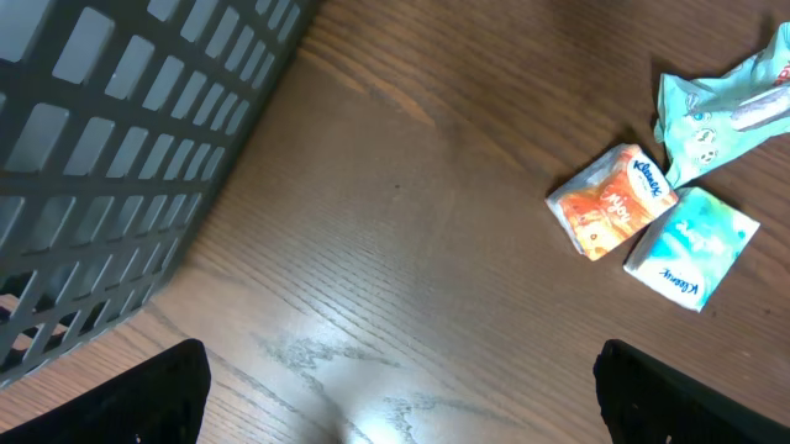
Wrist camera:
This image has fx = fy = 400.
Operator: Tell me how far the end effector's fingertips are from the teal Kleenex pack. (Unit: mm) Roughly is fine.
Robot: 269mm
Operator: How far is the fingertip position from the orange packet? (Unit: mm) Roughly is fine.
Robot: 234mm
